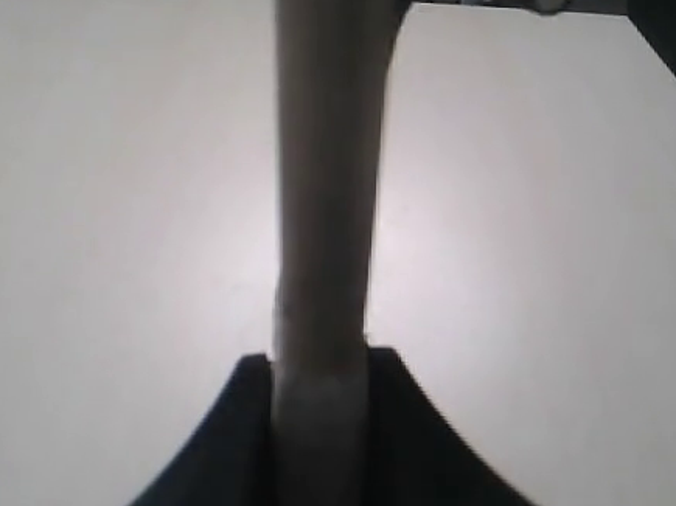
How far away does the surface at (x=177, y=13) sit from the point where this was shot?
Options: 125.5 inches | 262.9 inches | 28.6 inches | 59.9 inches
28.6 inches
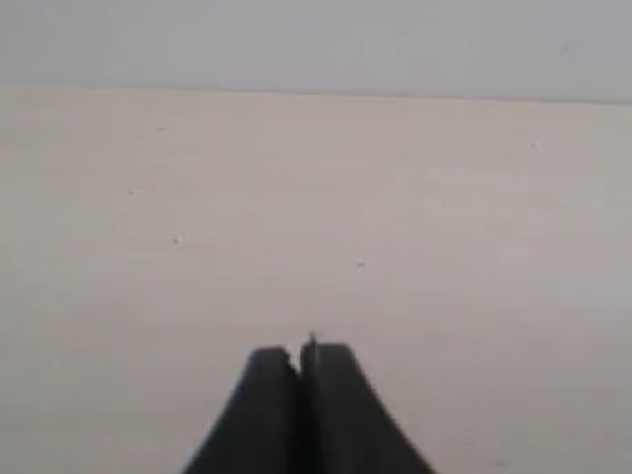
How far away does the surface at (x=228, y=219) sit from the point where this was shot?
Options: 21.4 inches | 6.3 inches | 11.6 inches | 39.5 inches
21.4 inches
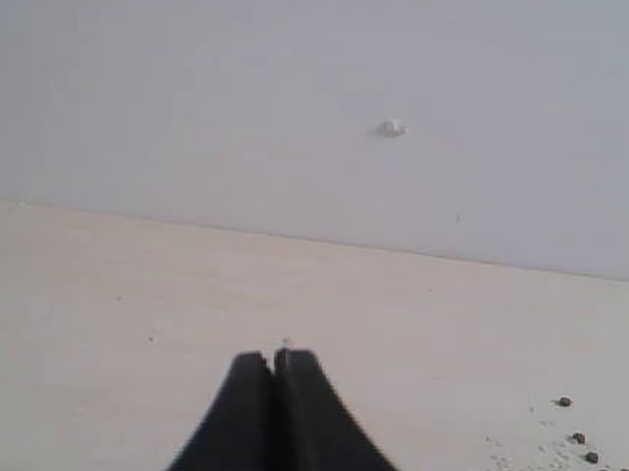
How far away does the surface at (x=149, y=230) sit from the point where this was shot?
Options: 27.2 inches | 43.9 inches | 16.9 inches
27.2 inches
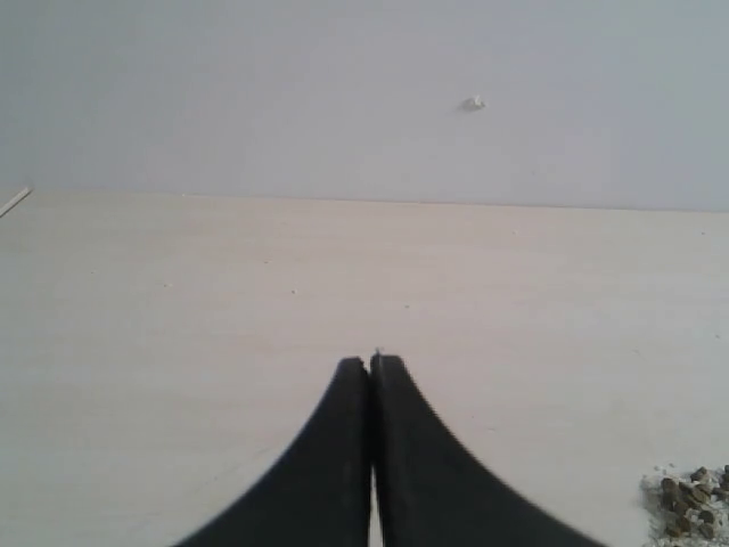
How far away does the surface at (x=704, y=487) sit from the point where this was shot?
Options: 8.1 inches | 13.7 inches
13.7 inches
